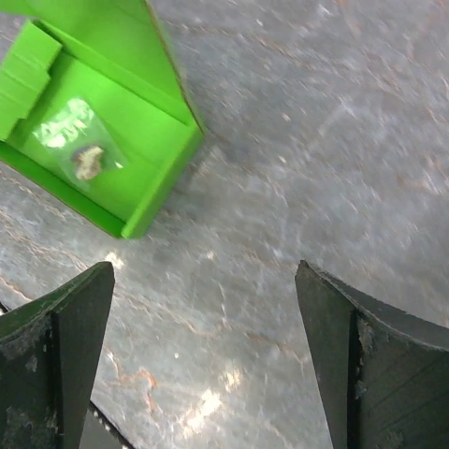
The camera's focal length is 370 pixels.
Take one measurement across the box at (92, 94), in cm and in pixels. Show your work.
Real size ~ 13.0 cm
Opposite edges: (12, 45), (190, 156)
Apparent size = sqrt((190 - 12)**2 + (156 - 45)**2) = 210 px
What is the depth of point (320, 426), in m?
0.215
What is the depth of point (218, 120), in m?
0.229
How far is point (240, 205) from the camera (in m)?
0.226
